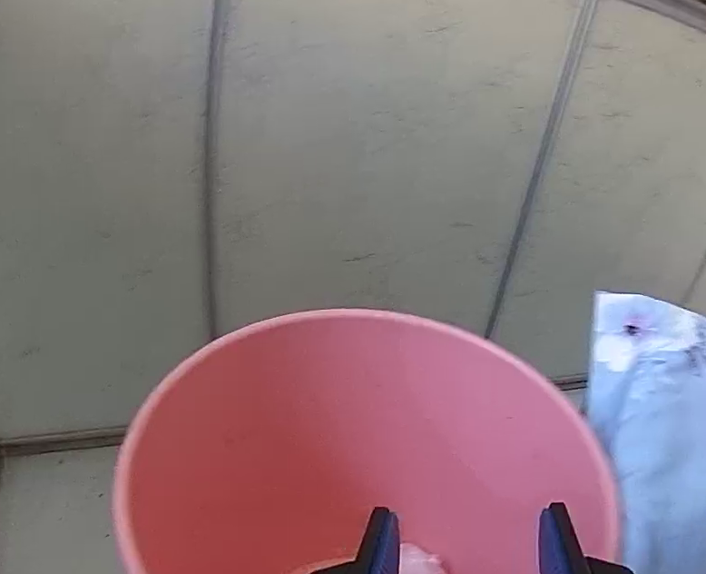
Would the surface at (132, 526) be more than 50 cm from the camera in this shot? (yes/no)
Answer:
no
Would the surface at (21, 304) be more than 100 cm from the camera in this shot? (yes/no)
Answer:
no
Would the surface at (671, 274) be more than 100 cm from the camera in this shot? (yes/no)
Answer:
no
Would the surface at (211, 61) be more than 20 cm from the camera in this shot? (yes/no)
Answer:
yes
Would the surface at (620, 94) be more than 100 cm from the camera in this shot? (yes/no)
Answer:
no
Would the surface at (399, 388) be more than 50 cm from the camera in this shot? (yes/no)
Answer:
no
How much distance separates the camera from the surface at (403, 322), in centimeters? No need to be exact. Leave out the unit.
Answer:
32
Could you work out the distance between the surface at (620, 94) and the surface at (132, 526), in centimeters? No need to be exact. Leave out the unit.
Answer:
69
